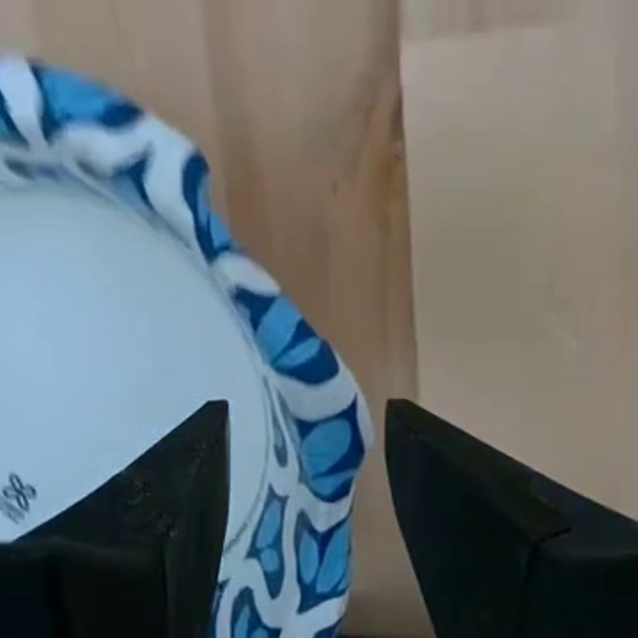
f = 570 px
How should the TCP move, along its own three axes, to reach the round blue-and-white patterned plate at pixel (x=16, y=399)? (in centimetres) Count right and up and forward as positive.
-8.5, -2.8, 6.1

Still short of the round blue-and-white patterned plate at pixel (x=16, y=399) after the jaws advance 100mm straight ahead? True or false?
False.

